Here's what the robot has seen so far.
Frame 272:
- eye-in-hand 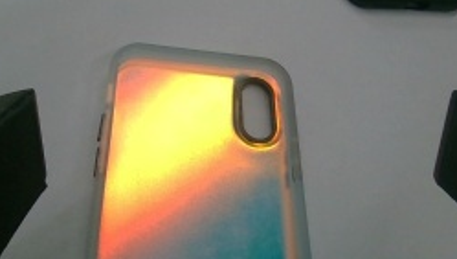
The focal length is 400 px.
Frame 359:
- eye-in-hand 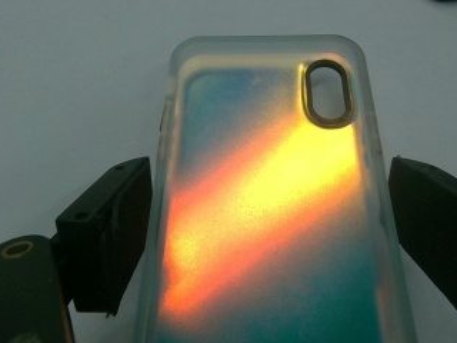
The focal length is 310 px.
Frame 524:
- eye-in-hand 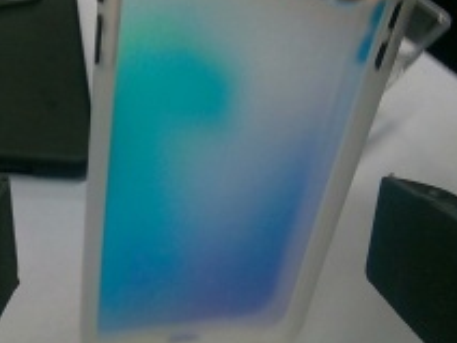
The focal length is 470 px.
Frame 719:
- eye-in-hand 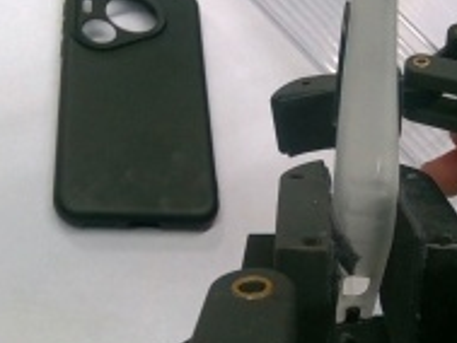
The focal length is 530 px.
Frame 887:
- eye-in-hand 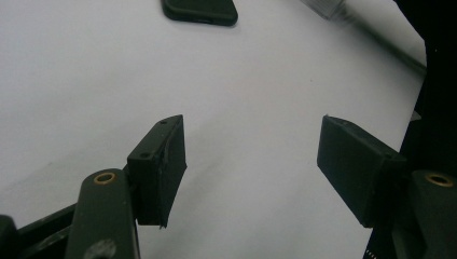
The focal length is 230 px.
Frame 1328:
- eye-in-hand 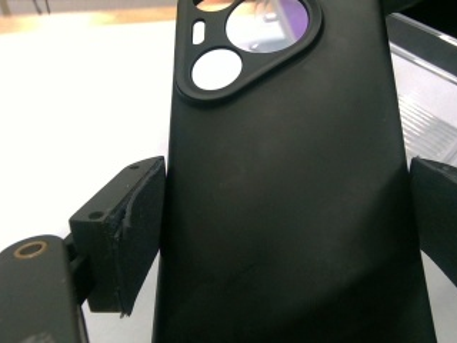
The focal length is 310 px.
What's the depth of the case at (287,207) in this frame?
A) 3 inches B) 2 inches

A

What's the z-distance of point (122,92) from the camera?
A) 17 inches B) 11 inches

B

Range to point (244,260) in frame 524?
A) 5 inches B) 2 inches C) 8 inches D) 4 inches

A

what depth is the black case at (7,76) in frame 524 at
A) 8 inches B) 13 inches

A

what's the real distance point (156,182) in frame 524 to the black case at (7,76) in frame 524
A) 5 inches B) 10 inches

A

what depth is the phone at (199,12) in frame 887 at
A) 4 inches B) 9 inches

B

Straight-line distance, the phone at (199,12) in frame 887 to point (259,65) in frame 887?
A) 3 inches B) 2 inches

A

